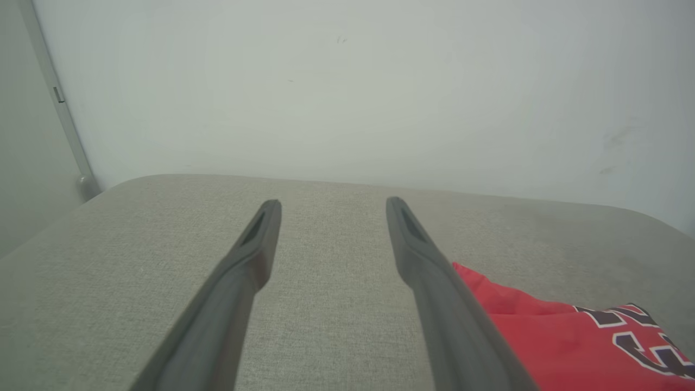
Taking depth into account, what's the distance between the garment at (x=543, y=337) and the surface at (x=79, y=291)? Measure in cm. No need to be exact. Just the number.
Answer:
44
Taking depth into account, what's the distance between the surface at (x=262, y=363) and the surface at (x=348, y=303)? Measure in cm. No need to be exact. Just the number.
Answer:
9
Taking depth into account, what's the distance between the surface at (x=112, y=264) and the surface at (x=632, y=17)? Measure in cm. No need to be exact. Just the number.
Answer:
105
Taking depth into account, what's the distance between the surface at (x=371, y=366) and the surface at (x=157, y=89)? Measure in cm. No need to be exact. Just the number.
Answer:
73
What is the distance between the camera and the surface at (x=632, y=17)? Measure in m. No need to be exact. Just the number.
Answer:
0.55
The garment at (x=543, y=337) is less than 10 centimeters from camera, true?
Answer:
No.
